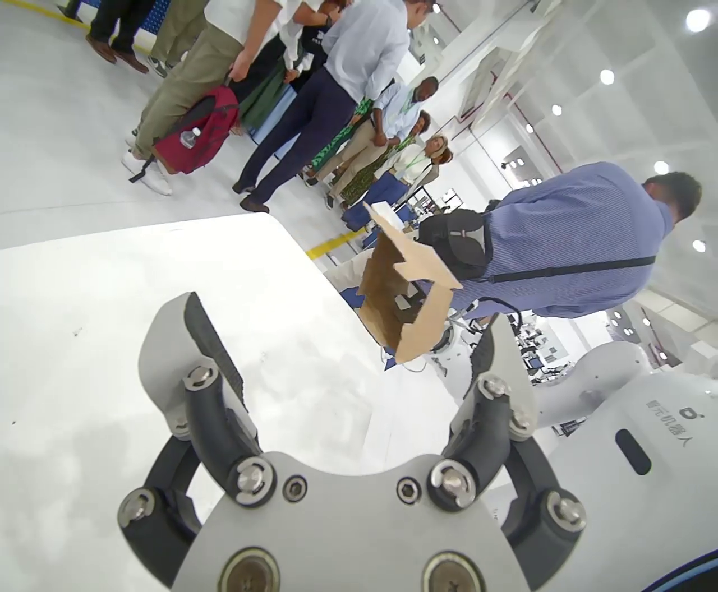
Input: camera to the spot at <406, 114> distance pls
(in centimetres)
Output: 285.2
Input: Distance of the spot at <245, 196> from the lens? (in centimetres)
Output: 214.3
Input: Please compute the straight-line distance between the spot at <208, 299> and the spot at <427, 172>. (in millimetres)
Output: 3228
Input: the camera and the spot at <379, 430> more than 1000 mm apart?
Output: nope
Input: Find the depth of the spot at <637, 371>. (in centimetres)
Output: 44.1
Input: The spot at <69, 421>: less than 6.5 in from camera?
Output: nope
